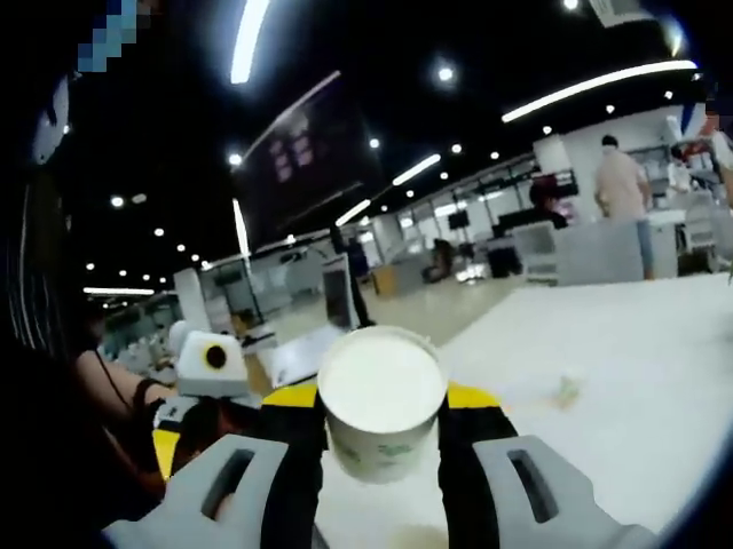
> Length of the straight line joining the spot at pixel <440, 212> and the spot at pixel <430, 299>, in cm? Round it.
257
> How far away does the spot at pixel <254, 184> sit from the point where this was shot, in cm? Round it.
71
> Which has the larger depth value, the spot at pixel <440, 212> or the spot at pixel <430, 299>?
spot at pixel <440, 212>
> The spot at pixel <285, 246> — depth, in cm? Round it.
653
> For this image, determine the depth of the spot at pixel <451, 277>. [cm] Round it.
589
